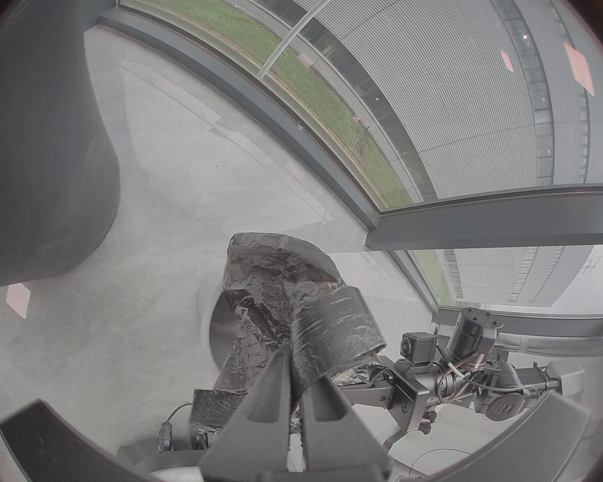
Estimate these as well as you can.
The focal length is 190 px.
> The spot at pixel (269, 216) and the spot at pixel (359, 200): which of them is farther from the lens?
The spot at pixel (359, 200) is more distant.
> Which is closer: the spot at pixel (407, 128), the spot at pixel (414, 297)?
Pretty sure it's the spot at pixel (407, 128).
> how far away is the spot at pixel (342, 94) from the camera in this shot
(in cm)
It's about 43.9 cm away.
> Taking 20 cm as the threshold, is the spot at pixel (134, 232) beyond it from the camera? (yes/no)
Yes.
